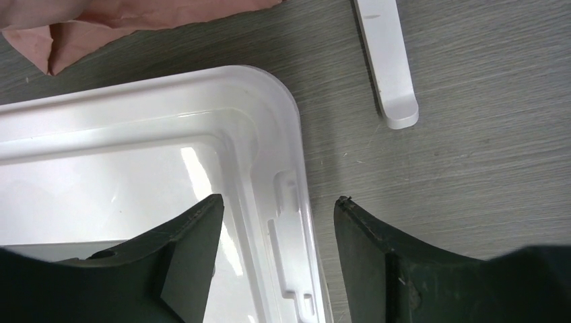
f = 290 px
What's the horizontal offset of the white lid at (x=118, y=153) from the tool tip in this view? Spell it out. nine centimetres to the left
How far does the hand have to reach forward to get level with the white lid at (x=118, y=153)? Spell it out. three centimetres
